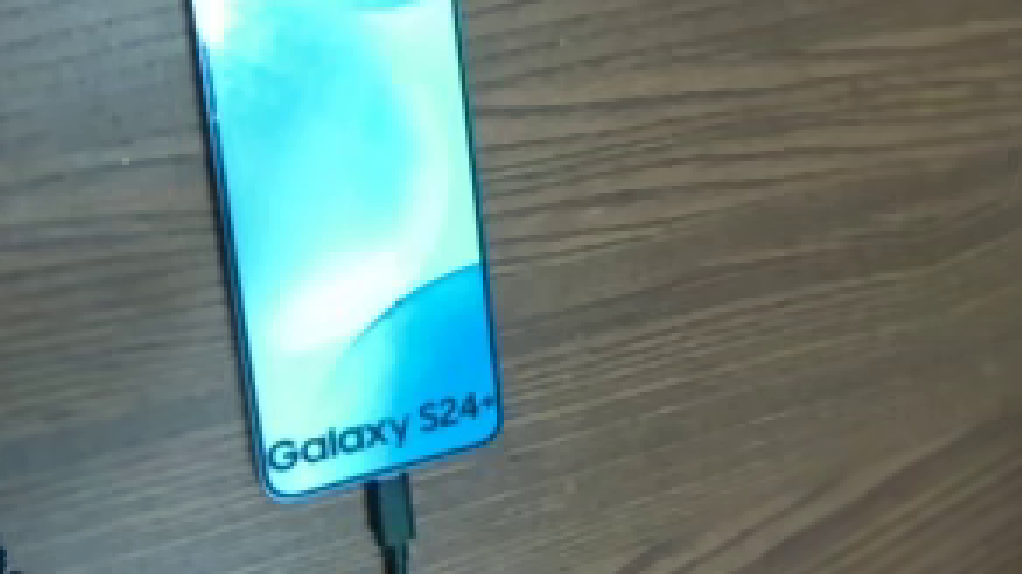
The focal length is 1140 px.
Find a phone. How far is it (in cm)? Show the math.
Pixel: (323, 8)
Opposite edges: (223, 221), (473, 192)
Size in pixels = sqrt((473 - 223)^2 + (221 - 192)^2) = 252 px
True size ≈ 7.2 cm
Depth = focal length * true size / size in pixels = 1140 * 7.2 / 252 = 32.6 cm
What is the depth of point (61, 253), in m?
0.298
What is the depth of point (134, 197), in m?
0.305
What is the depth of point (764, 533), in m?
0.416
